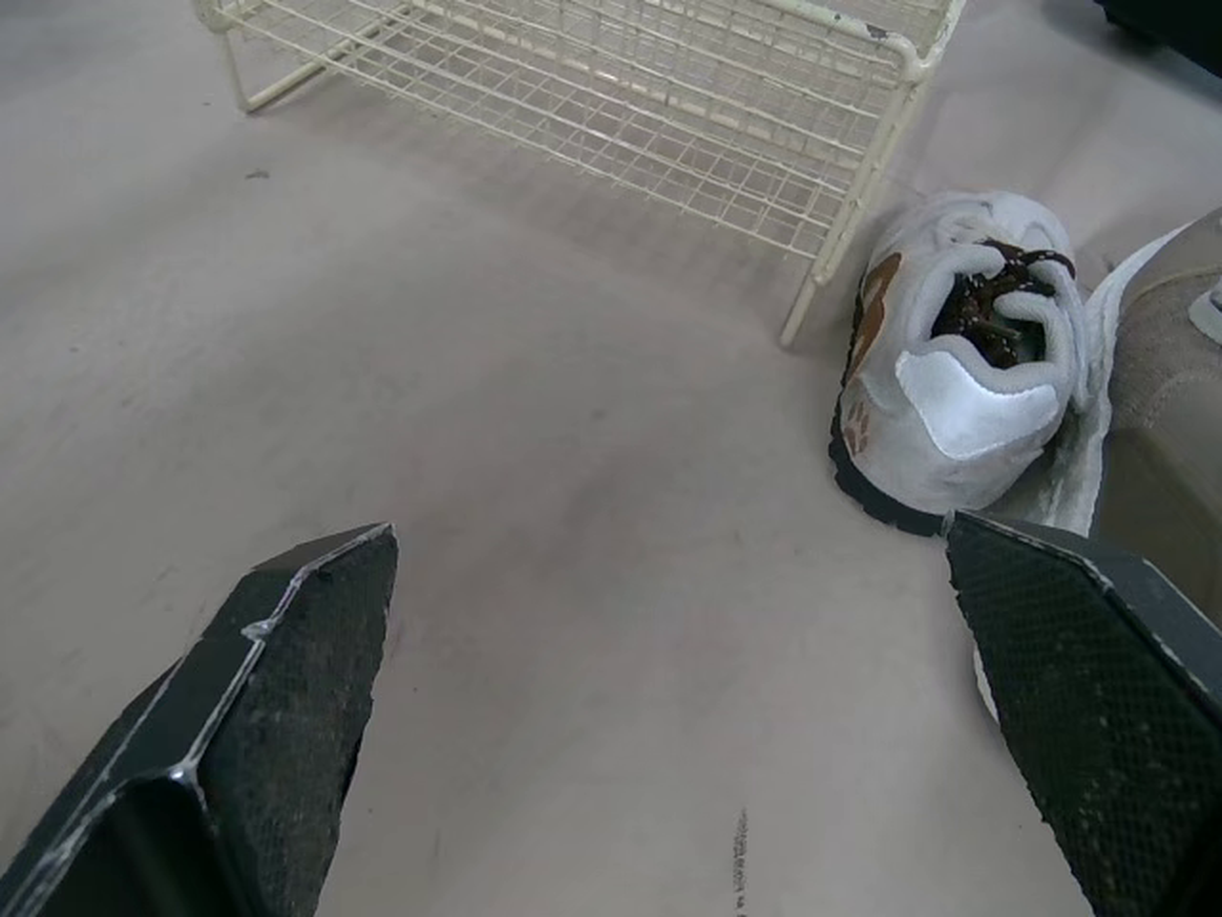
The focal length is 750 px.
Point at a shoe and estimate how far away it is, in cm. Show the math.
Location: (965, 371)
Endpoints: (853, 340), (1086, 389)
Span in pixels = √((1086 − 853)² + (389 − 340)²) = 238 px
Actual span ≈ 6.6 cm
Distance = focal length × actual span ÷ span in pixels = 750 × 6.6 ÷ 238 = 20.8 cm
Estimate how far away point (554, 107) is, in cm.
32.1
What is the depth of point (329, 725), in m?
0.077
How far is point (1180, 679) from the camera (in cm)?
6.1
